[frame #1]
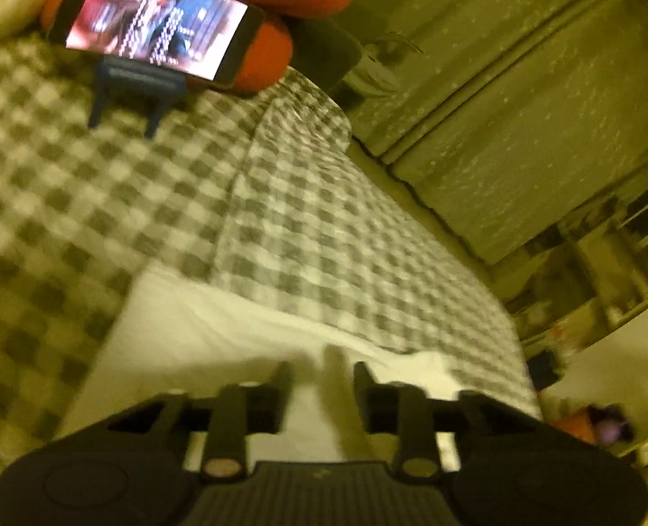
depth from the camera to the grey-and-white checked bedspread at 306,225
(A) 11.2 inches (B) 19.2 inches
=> A
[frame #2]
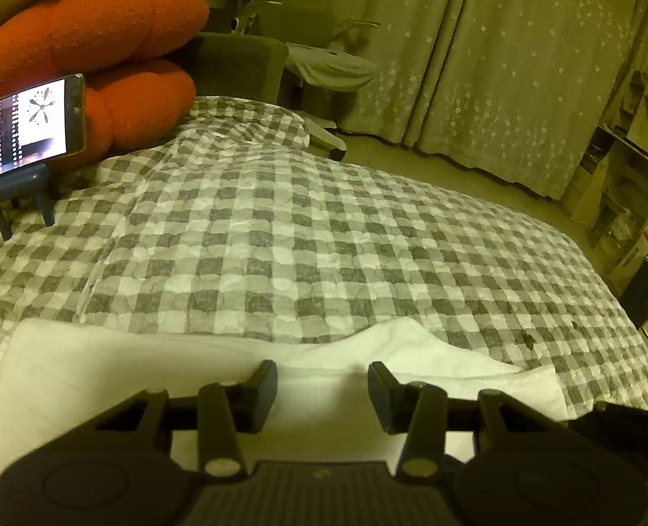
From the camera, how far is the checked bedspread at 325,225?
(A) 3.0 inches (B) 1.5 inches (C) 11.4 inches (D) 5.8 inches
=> C
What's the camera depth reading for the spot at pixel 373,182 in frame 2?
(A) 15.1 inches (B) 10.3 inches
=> A
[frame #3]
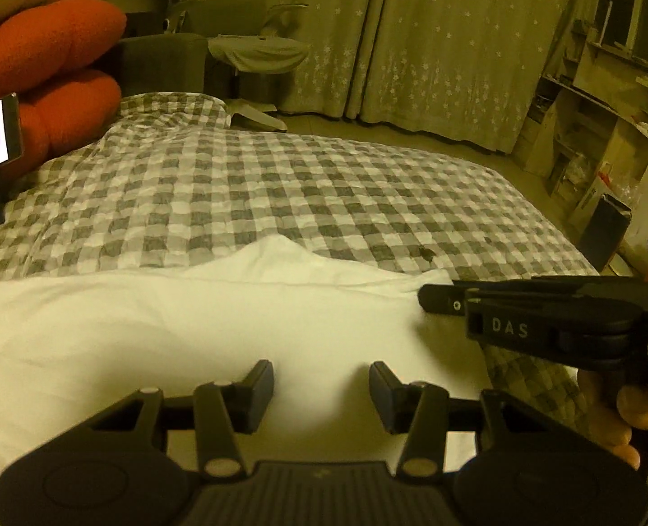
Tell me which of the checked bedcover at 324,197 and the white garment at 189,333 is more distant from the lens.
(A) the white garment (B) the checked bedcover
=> B
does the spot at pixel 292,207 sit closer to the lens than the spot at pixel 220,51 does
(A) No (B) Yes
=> B
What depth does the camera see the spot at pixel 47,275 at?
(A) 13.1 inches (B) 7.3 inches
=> B
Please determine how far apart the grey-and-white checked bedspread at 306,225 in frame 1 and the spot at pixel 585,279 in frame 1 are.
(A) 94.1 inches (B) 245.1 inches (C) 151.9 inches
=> A
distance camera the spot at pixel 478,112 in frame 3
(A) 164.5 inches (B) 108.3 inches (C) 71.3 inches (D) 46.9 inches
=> C
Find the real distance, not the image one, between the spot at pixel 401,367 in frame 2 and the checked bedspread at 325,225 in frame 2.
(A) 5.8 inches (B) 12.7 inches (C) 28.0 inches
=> A
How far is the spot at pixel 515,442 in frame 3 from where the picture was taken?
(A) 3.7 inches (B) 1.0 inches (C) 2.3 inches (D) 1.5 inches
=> C
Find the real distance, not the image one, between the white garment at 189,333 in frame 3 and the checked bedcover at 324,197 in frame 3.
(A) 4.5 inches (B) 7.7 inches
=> B
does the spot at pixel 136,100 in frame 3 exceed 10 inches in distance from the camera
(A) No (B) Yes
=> B
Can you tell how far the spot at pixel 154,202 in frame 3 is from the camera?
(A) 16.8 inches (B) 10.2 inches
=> B
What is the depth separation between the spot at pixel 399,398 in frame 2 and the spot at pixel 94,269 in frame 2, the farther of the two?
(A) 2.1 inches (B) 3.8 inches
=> B
